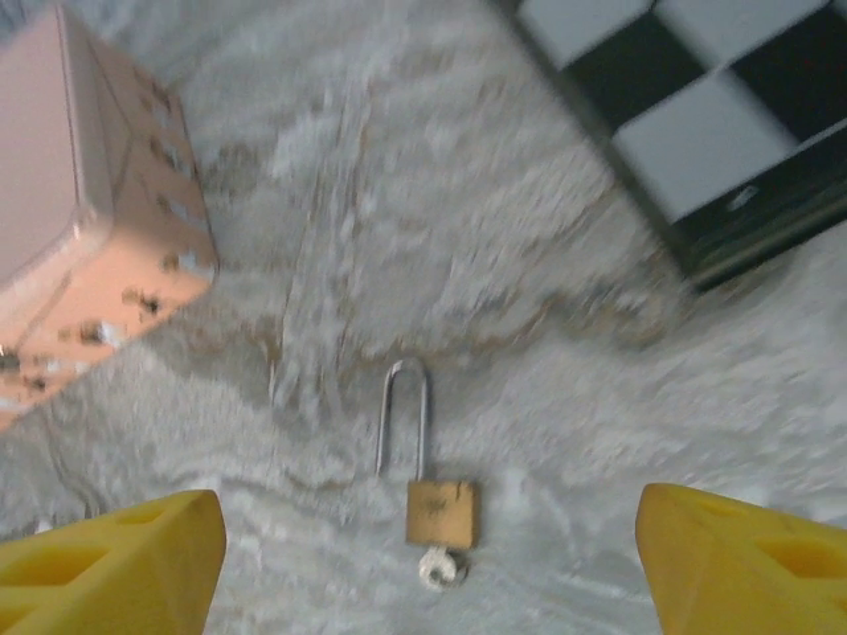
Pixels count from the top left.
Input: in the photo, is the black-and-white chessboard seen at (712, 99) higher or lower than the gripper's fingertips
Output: Higher.
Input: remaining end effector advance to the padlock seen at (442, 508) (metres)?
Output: About 0.084 metres.
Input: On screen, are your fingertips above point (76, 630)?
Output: Yes.
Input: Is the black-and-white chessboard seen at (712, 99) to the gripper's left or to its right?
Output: right
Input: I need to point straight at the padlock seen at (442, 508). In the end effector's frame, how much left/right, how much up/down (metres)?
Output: Right 0.005 metres, down 0.088 metres.
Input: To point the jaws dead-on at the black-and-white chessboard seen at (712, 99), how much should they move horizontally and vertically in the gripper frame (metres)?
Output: Right 0.097 metres, up 0.063 metres.
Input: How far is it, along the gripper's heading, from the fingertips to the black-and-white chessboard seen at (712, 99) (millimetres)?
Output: Approx. 122 millimetres.
